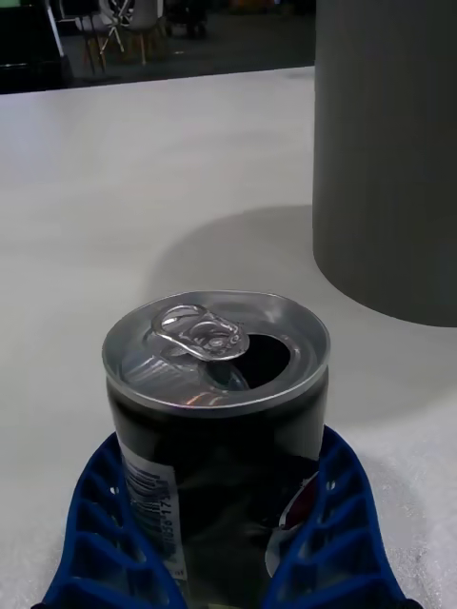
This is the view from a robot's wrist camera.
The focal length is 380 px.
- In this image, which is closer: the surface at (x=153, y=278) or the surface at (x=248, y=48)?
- the surface at (x=153, y=278)
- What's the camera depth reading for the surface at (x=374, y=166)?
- 185 millimetres
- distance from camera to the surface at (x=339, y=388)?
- 197 millimetres
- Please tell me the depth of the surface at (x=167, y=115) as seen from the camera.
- 557 millimetres
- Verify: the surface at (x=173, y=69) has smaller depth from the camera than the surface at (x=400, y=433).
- nope
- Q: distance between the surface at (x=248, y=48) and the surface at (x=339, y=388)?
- 4261 millimetres
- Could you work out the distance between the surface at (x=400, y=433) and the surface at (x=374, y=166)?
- 130 millimetres
